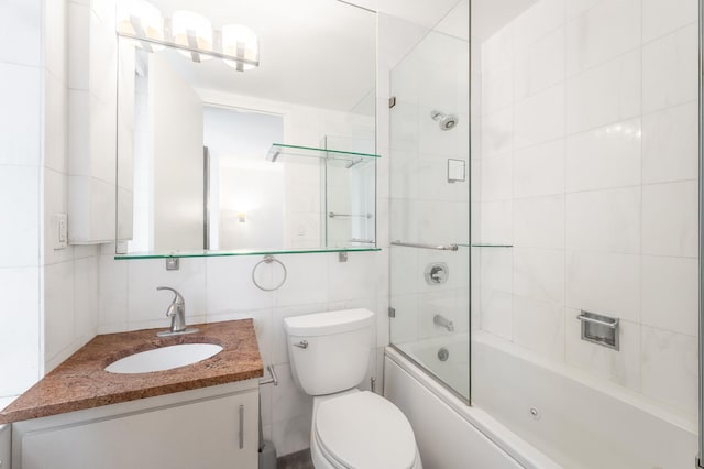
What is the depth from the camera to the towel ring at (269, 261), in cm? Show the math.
Edges: (269, 254), (269, 292)
True size across the view ≈ 17.1 cm
Size in the image = 292 − 254 = 38 px
Focal length ≈ 290 px
Depth = focal length × true size ÷ size in the image = 290 × 17.1 ÷ 38 = 130.5 cm
